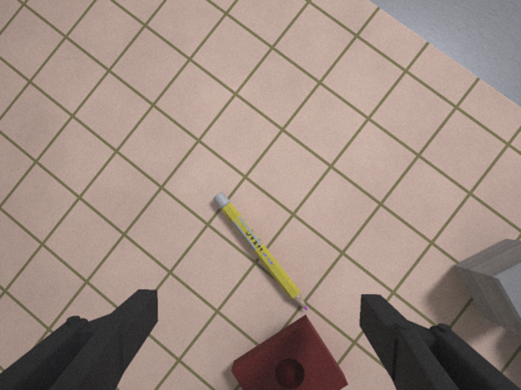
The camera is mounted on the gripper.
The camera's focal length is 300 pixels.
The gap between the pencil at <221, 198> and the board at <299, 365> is 0.4 cm.
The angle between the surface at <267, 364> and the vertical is 90 deg.
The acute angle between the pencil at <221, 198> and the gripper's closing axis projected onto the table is 51 deg.
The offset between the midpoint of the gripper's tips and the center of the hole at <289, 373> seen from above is 6.1 cm.
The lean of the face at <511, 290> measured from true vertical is 90 deg.
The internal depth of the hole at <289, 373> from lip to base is 0.9 cm.
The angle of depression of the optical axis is 86 deg.
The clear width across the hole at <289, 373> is 2.0 cm.
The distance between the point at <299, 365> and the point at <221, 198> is 12.7 cm.
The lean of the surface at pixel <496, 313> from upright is 0 deg.
